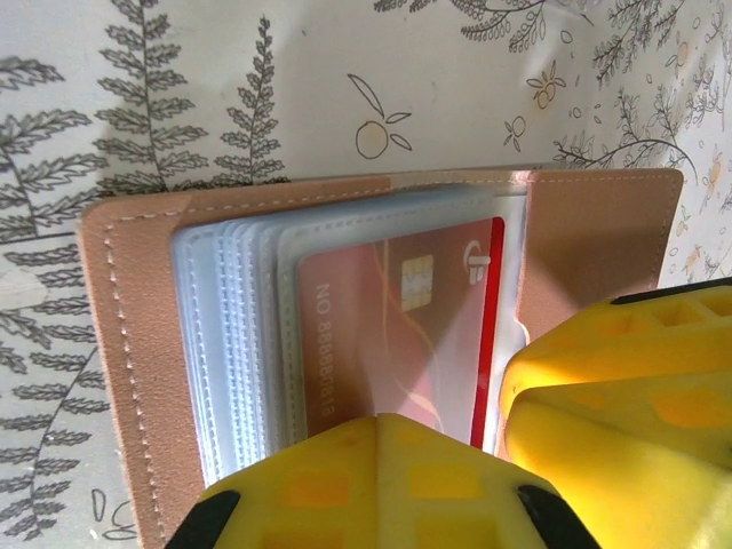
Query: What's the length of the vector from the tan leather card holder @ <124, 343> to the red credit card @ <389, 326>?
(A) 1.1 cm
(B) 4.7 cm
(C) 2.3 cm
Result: (B)
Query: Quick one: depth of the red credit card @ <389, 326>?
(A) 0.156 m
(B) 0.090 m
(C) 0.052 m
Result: (B)
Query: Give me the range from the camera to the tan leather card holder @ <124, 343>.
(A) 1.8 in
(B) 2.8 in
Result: (B)
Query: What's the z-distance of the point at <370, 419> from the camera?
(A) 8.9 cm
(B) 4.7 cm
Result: (A)
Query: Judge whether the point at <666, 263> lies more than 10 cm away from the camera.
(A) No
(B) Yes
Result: (B)
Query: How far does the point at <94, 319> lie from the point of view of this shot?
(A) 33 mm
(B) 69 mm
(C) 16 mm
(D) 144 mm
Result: (B)
